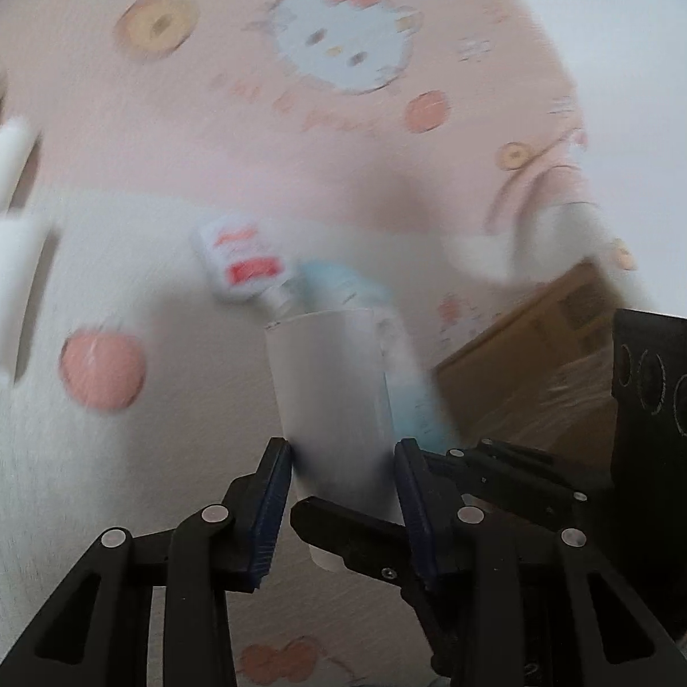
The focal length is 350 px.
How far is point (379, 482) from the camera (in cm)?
11.7
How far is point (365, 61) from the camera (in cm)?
28.6
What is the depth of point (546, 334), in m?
0.250
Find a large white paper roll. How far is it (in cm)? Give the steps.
Position in the image: (324, 358)
Opposite edges: (283, 428), (390, 413)
Span in pixels = √((390 - 283)² + (428 - 413)²) = 108 px
True span ≈ 3.8 cm
Distance = focal length × true span / span in pixels = 350 × 3.8 / 108 = 12.3 cm
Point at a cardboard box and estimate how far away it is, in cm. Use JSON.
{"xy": [531, 381], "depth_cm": 26.0}
